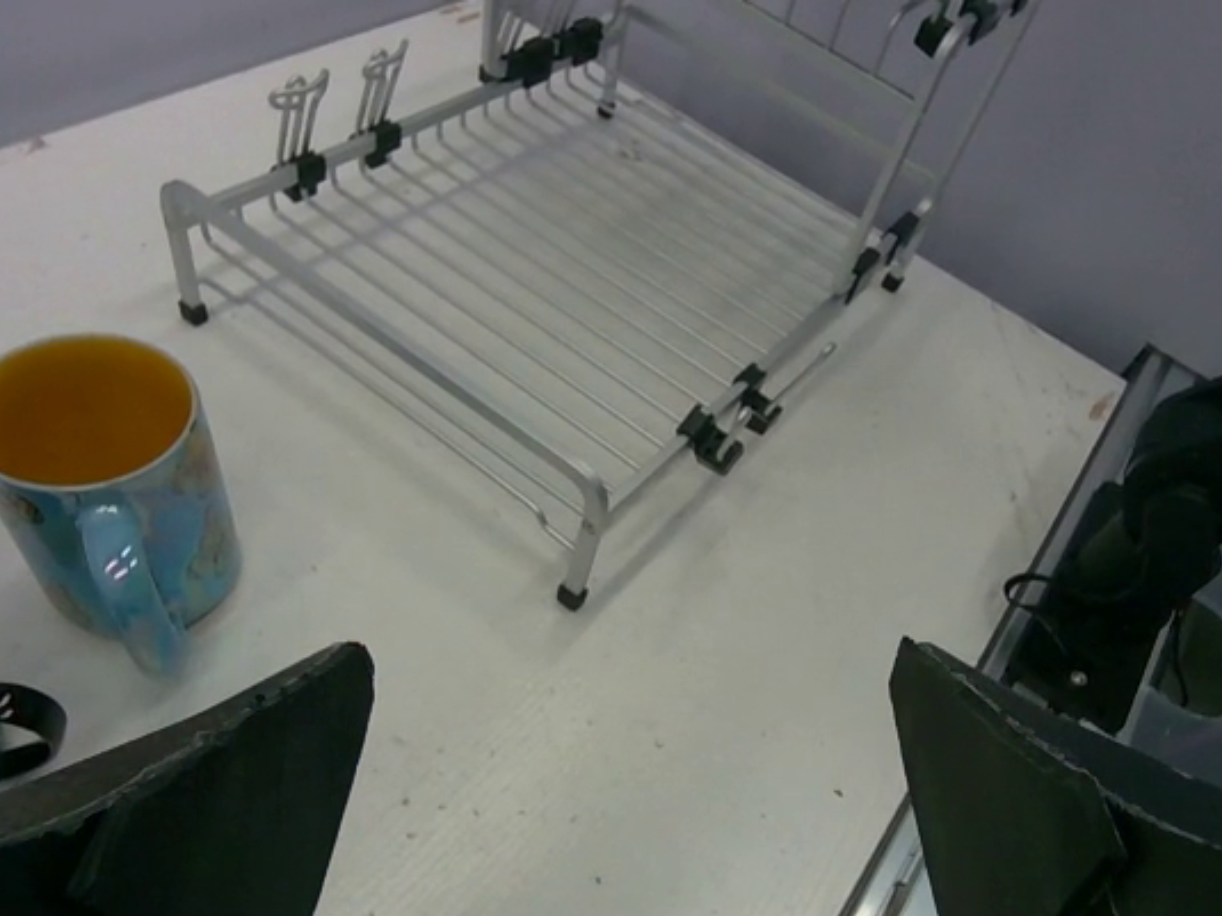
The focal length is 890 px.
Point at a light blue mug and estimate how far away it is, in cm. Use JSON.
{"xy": [81, 428], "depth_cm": 37.6}
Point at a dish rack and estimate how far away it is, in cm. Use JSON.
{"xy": [569, 279], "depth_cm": 63.4}
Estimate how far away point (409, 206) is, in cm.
64.0
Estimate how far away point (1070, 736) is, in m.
0.102
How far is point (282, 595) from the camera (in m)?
0.444
